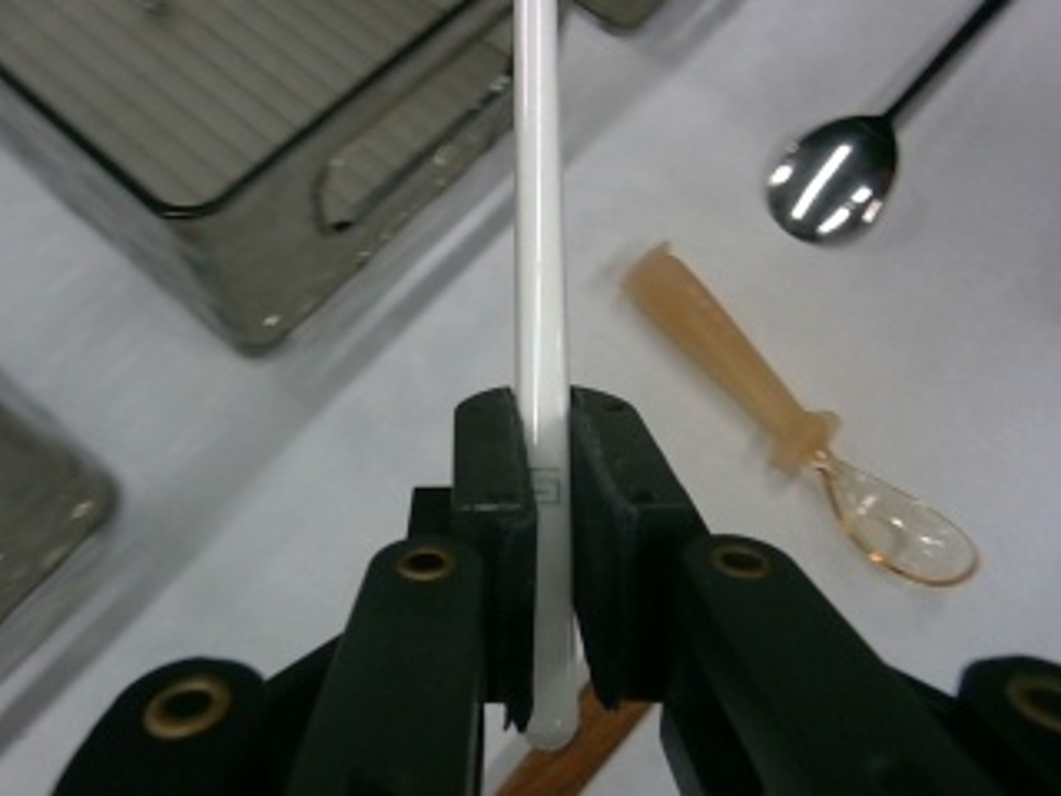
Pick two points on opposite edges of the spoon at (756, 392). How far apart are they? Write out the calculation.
Real size ≈ 13.5 cm
Edge pixels: (630, 271), (956, 583)
Apparent size = √((956 − 630)² + (583 − 271)²) = 451 px
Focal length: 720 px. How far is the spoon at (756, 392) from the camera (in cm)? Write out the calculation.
Distance from the camera = focal length × real size / apparent size = 720 × 13.5 / 451 = 21.6 cm
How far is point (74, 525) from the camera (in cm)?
18.4
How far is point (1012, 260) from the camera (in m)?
0.255
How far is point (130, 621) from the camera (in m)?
0.191
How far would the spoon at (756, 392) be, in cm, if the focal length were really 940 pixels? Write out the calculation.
Distance from the camera = focal length × real size / apparent size = 940 × 13.5 / 451 = 28.1 cm
